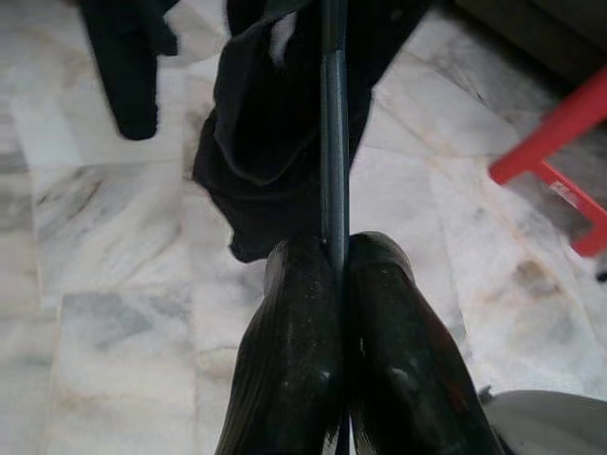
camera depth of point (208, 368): 76.7 cm.
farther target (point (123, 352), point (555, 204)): Point (555, 204).
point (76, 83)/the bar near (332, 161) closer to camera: The bar near (332, 161).
